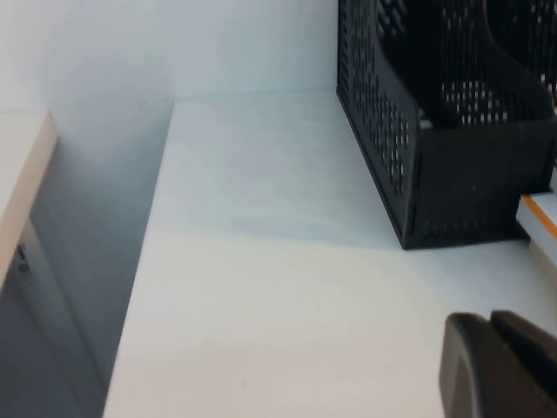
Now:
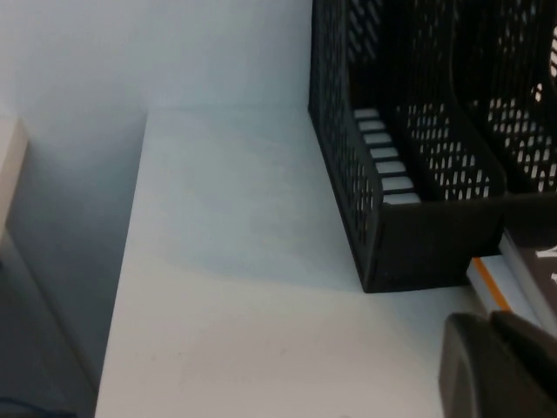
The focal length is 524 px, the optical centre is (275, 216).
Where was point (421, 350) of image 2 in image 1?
[471, 302]
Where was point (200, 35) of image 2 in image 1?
[224, 16]
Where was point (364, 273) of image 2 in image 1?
[401, 228]
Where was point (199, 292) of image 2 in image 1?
[223, 252]
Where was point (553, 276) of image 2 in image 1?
out of view
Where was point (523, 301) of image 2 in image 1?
out of view
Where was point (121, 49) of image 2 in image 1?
[146, 35]
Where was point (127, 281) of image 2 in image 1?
[147, 245]
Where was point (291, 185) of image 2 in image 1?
[319, 157]
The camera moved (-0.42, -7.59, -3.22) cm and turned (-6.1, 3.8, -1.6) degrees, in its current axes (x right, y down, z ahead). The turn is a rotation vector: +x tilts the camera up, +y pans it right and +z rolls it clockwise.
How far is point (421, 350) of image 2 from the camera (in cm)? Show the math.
Match in image 1: (471, 302)
Lens distortion: small
Without the rotation = (471, 302) rotated by (6.1, -3.8, 1.6) degrees = (429, 249)
Parallax in y = 249 − 350 = -101 px
Pixels from centre = 249 − 216 = 33 px
Depth = (focal length × move down − pixels from centre × move ahead) / parallax = (524 × (-7.59) − 33 × (-3.22)) / (-101) = (-3977.16 − (-106.26)) / (-101) = -3870.9 / (-101) = 38.3 cm
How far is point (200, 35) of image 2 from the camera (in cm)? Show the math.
Match in image 1: (224, 16)
Lens distortion: small
Without the rotation = (224, 16) rotated by (6.1, -3.8, 1.6) degrees = (192, -55)
Parallax in y = -55 − 35 = -90 px
Pixels from centre = -55 − 216 = -271 px
Depth = (focal length × move down − pixels from centre × move ahead) / parallax = (524 × (-7.59) − (-271) × (-3.22)) / (-90) = (-3977.16 − 872.62) / (-90) = -4849.78 / (-90) = 53.9 cm
